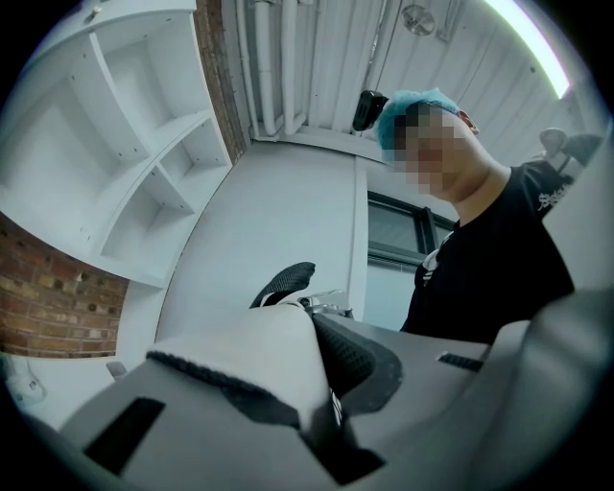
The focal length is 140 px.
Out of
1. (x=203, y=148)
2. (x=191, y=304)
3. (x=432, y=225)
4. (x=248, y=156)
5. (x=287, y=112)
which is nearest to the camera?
(x=203, y=148)

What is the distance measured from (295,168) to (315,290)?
97.9 centimetres

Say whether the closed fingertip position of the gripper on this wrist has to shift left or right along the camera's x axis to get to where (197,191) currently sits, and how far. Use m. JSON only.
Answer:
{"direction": "left", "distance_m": 0.510}

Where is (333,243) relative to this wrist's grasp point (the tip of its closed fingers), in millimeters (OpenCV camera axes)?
(154, -66, 766)

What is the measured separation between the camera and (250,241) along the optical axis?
2.738 feet

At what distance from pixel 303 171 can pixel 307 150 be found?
1.148 ft

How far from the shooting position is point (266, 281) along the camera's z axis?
748mm

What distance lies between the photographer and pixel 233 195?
972 mm

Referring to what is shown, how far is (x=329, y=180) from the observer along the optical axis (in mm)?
1101

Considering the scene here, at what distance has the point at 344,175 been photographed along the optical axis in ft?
3.770

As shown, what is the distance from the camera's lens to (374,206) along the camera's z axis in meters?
1.557

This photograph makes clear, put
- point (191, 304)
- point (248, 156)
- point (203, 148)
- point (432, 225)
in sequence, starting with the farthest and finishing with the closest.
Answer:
point (432, 225), point (248, 156), point (191, 304), point (203, 148)

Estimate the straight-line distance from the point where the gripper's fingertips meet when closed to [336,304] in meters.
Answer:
0.121

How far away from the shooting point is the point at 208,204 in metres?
0.925

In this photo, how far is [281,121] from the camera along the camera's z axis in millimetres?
1076

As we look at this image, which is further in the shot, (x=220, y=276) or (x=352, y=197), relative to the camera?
(x=352, y=197)

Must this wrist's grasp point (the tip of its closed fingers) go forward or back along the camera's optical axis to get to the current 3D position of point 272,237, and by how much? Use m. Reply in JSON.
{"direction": "forward", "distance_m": 0.746}

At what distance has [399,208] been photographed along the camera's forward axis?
153.2 cm

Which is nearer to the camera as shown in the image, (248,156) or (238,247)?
(238,247)

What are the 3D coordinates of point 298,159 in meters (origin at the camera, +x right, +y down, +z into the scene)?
(-0.072, -0.769, 1.189)

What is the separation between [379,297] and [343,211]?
73.1cm

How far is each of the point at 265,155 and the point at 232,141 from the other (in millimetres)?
318

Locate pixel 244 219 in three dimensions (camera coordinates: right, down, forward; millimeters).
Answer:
(-408, -170, 893)

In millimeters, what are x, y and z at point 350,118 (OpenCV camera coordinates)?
(427, -1240, 1116)

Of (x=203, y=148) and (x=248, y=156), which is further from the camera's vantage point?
(x=248, y=156)

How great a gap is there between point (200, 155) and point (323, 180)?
2.824 feet

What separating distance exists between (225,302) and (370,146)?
1749 millimetres
